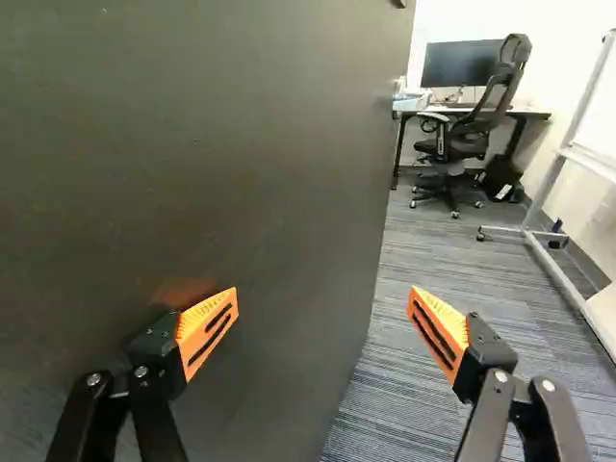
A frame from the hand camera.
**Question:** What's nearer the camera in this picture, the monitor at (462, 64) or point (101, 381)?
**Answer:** Point (101, 381), by the look of it.

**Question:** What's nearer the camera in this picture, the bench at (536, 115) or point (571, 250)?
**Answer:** Point (571, 250), by the look of it.

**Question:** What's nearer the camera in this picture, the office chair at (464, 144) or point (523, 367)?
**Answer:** Point (523, 367), by the look of it.

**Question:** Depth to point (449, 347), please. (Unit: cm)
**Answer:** Close to 12.7cm.

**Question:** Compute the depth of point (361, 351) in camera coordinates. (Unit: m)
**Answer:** Its depth is about 1.041m.

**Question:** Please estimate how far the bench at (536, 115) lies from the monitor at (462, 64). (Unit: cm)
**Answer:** It comes to 78.7cm.

